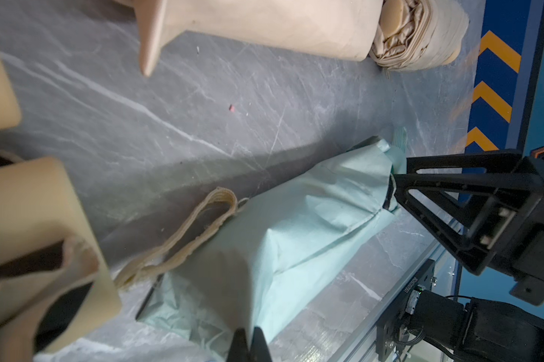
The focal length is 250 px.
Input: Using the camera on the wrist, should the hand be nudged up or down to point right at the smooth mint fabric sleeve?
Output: The answer is up.
